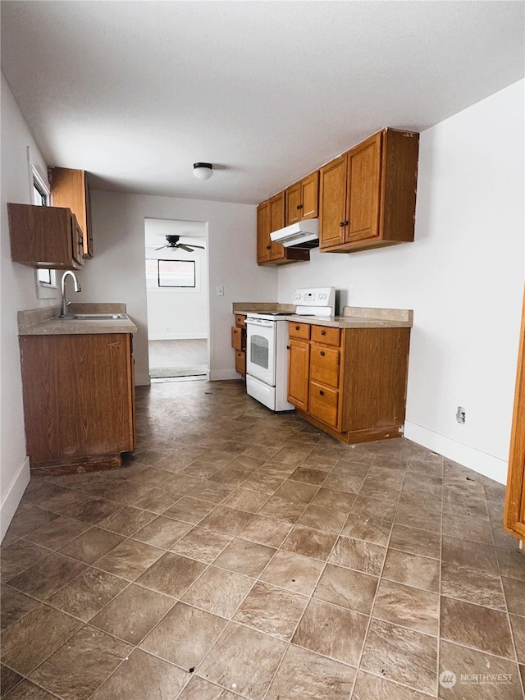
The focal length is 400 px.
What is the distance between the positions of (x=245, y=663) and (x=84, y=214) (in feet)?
12.5

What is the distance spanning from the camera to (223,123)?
270 cm

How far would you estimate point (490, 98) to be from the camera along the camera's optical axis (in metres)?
2.29

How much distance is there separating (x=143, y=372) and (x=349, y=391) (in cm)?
287

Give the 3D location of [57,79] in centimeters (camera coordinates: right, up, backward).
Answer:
(-110, 145, -214)

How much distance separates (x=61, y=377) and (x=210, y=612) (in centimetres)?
161

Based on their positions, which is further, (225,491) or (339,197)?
(339,197)

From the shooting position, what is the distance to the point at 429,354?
2818 mm

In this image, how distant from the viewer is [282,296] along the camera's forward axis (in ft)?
17.4

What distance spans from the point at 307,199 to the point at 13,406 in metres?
3.03

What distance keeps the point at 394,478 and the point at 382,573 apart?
0.89 metres

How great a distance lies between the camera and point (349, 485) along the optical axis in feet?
7.45

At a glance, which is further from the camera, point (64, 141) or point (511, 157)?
point (64, 141)

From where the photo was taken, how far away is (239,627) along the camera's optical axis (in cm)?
127

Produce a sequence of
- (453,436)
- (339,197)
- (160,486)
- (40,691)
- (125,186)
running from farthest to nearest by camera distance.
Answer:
(125,186) > (339,197) > (453,436) > (160,486) > (40,691)

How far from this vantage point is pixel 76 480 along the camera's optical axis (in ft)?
7.68

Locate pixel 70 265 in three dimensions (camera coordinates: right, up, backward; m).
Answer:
(-1.25, 0.55, -2.59)

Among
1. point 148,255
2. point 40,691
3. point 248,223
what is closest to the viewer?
point 40,691

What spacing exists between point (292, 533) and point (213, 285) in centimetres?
375

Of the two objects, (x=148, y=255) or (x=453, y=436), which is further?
(x=148, y=255)

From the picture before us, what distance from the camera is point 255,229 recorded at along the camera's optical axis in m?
5.20

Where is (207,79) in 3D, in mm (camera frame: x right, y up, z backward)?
(-296, 1446, -2131)

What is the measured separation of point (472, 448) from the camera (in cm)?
250
